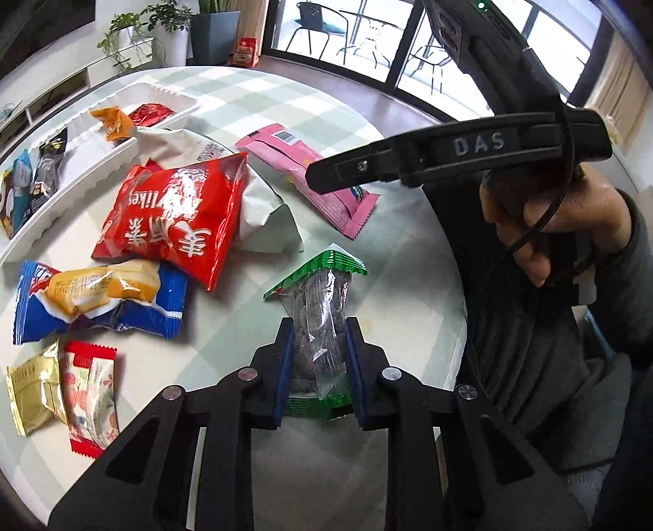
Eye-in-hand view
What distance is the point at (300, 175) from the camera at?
I'd estimate 17.3 centimeters.
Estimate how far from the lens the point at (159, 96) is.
Depth: 22.7 centimeters.
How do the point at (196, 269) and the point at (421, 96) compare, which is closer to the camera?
The point at (196, 269), by the look of it.
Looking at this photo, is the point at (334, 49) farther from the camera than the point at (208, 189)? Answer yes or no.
Yes
